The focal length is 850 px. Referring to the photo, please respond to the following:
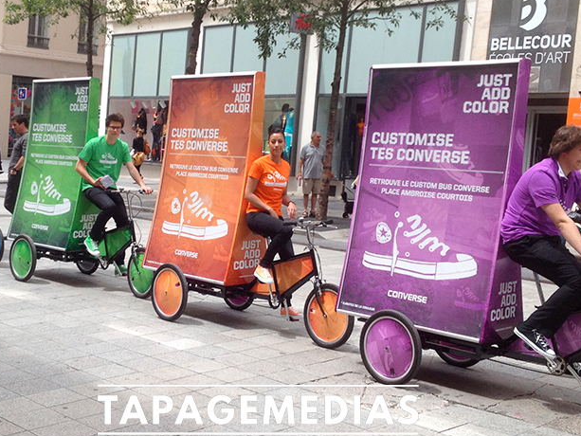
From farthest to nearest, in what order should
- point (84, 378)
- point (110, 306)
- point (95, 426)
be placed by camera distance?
1. point (110, 306)
2. point (84, 378)
3. point (95, 426)

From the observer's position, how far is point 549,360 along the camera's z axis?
18.1 ft

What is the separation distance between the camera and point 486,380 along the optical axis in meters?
6.34

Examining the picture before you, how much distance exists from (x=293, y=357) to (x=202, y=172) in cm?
234

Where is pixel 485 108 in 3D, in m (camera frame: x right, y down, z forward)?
(1.32, -0.74, 5.84)

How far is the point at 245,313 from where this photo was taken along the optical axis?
8.44 meters

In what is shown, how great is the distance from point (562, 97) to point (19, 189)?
13.1 meters

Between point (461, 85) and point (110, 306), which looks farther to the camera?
point (110, 306)

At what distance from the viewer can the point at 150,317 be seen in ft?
25.7

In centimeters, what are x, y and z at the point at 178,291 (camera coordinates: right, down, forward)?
(-101, 66, 766)

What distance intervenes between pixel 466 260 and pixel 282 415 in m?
1.70

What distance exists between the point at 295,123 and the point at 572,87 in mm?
8397

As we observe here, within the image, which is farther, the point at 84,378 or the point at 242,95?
the point at 242,95

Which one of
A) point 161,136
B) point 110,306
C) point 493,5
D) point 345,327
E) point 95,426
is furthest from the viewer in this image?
point 161,136

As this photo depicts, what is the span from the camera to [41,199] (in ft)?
32.2

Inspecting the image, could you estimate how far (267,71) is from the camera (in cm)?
2556

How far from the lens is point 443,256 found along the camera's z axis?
5.98 metres

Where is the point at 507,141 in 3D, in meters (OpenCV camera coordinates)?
(1.44, -0.51, 5.73)

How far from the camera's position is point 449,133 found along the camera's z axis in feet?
19.7

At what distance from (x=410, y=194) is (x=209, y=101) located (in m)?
2.74

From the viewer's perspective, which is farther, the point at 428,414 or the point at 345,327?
the point at 345,327

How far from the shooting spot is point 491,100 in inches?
229

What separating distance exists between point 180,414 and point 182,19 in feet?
80.8
